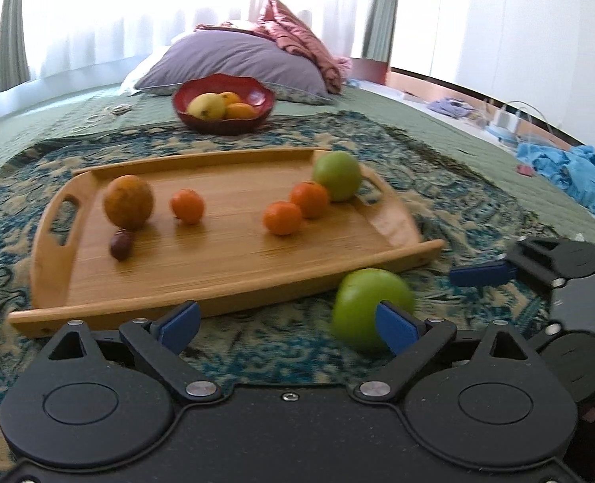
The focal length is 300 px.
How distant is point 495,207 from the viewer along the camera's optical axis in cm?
40.9

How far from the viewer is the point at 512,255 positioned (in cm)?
17.8

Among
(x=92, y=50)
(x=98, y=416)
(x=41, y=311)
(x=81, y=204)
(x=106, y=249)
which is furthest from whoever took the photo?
(x=92, y=50)

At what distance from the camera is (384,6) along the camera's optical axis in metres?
1.36

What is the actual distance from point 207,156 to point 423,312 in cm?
32.2

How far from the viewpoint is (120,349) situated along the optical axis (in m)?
0.08

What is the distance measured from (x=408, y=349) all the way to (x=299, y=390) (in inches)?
1.41

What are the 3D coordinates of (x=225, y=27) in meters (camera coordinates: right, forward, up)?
(-0.282, 0.929, 0.851)

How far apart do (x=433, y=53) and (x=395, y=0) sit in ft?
1.72

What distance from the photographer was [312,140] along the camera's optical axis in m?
0.53

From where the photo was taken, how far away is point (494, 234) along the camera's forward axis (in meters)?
0.34

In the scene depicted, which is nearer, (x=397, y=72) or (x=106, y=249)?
(x=106, y=249)

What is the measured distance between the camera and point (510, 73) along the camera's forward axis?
2.831 feet

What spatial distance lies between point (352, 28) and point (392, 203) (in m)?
1.77

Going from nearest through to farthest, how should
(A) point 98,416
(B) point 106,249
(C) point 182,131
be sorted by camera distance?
(A) point 98,416 < (B) point 106,249 < (C) point 182,131

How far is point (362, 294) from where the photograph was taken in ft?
0.58

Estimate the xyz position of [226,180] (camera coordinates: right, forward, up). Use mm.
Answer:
(-87, 355, 75)

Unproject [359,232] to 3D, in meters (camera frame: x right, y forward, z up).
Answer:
(0.063, 0.298, 0.009)

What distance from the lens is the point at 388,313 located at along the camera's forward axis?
0.12m

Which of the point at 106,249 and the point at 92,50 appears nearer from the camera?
the point at 106,249

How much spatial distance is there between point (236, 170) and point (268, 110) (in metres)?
0.24

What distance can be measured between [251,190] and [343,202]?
109 millimetres

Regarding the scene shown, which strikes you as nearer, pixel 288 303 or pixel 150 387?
pixel 150 387
